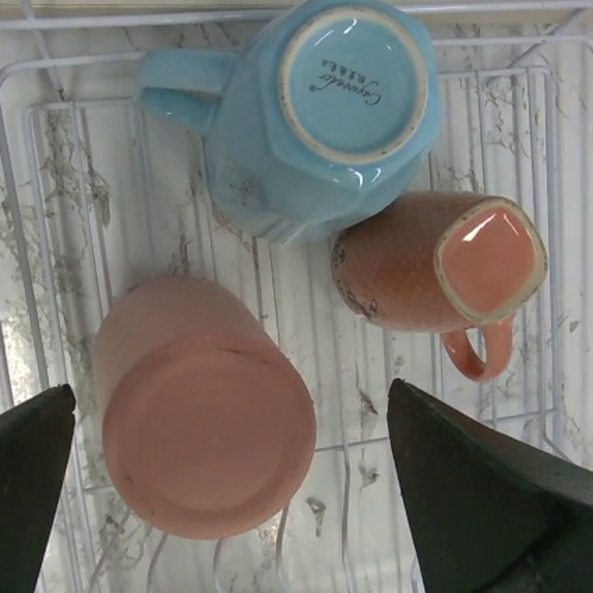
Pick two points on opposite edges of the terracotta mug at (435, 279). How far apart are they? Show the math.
Physical size: about 6.6 cm
Edges: (406, 330), (484, 196)
Size in pixels = sqrt((484 - 406)^2 + (330 - 196)^2) = 155 px
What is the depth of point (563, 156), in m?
0.323
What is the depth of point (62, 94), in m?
0.269
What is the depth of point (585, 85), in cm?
32.0
